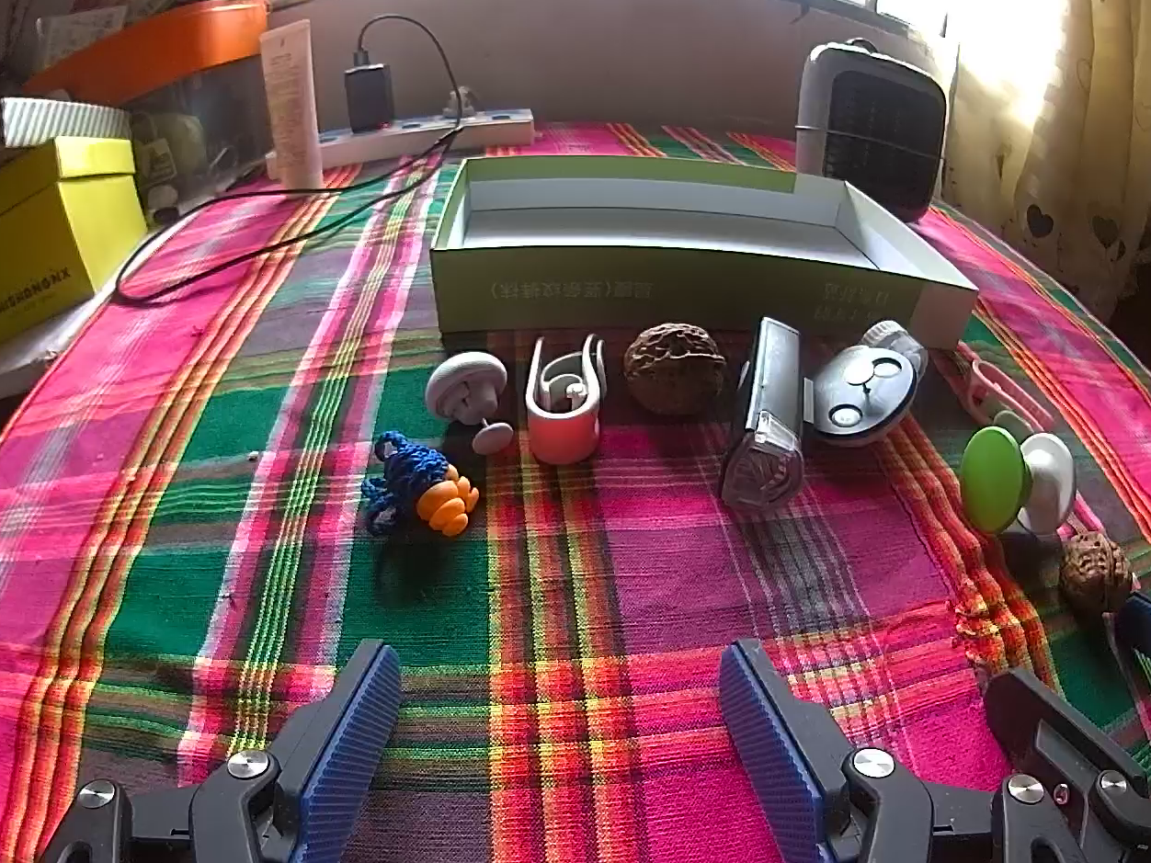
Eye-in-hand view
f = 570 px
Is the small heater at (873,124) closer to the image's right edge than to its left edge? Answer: Yes
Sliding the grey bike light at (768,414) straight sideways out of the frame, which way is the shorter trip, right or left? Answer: Right
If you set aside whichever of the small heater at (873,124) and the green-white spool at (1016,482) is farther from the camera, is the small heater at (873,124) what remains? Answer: No
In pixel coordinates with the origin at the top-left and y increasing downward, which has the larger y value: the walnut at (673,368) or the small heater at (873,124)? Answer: The walnut
